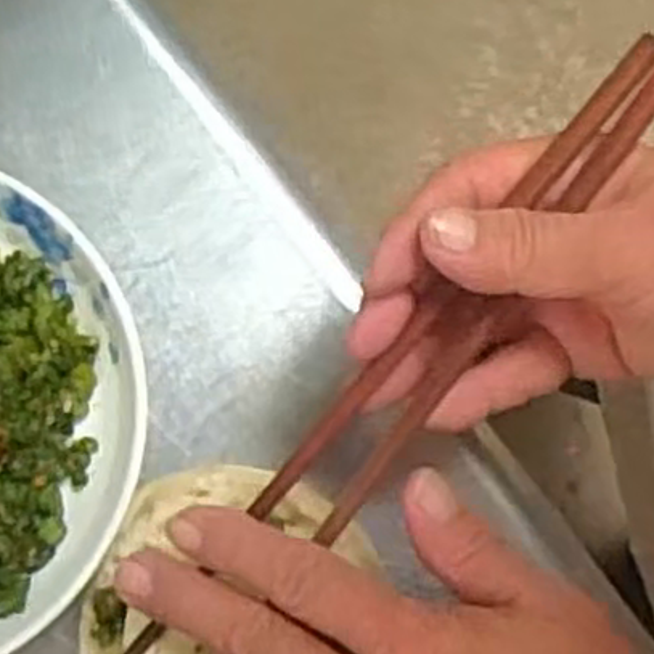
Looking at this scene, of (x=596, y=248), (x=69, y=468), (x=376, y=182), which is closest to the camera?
(x=596, y=248)

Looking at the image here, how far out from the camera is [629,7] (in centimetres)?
125.8

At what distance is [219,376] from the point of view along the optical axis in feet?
1.35

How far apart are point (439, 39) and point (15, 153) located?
92.0 cm

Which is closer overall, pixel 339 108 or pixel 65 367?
pixel 65 367

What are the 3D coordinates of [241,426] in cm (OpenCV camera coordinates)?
(-3.1, 3.5, 41.0)

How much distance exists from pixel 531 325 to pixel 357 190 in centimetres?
86.6

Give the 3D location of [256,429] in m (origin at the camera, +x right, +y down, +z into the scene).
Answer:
(-0.025, 0.037, 0.411)

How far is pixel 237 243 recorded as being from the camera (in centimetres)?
41.9

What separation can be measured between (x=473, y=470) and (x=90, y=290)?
0.487 ft

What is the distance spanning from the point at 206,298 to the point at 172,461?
0.06 m

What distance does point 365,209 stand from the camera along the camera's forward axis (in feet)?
3.94

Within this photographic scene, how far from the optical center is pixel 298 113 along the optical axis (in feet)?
4.03

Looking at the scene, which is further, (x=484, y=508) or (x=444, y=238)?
(x=484, y=508)

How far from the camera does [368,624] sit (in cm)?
31.2

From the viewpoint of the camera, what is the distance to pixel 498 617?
31.2cm

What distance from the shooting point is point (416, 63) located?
1262 mm

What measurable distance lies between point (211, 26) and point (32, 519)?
950 mm

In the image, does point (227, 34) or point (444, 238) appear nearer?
point (444, 238)

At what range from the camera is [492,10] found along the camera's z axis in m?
1.27

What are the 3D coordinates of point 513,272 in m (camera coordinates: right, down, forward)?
(0.050, -0.015, 0.314)

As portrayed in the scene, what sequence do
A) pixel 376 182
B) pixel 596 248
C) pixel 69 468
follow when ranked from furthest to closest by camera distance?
pixel 376 182 → pixel 69 468 → pixel 596 248

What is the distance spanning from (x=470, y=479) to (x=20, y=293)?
17.0 centimetres
